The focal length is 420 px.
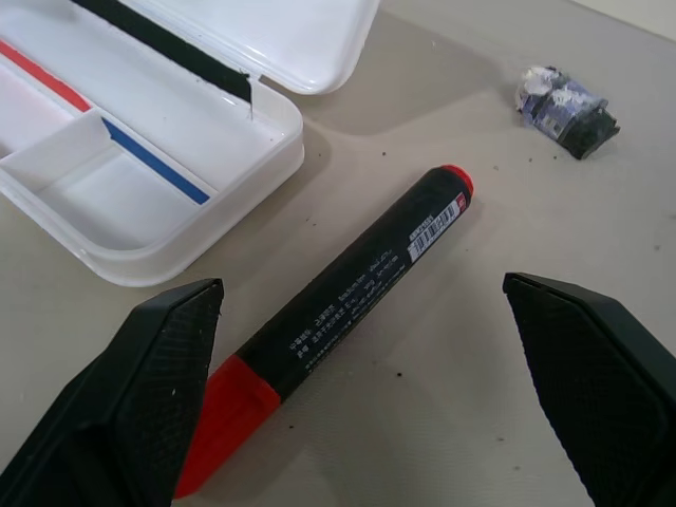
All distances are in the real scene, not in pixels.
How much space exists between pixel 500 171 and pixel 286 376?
11.3cm

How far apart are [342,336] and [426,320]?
0.089 feet

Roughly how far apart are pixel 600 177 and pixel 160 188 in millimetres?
167

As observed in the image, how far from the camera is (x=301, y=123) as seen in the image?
0.15m

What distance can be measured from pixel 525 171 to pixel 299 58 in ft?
0.32

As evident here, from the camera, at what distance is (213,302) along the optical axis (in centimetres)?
9.7

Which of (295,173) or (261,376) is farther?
(295,173)

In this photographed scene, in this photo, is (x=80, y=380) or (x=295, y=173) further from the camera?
(x=295, y=173)

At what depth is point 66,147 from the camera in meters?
0.14

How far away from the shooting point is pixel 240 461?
0.349 feet

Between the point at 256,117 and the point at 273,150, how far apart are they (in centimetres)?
3.4

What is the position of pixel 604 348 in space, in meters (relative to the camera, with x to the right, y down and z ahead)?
(0.044, 0.015, 0.066)

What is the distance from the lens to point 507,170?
0.530ft

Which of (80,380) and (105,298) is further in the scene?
(105,298)

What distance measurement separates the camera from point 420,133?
0.17 meters

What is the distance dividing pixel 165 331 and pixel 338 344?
6.4cm

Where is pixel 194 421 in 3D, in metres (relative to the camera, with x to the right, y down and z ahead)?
(-0.026, 0.032, 0.080)

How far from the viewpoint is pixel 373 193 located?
15.3cm

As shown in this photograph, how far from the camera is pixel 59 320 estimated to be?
122 mm

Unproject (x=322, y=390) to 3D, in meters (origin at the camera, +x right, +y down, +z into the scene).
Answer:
(-0.003, 0.038, 0.117)

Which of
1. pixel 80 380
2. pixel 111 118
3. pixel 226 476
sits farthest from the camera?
pixel 111 118

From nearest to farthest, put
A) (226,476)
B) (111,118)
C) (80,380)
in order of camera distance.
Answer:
(80,380) → (226,476) → (111,118)

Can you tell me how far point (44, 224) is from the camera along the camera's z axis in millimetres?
127
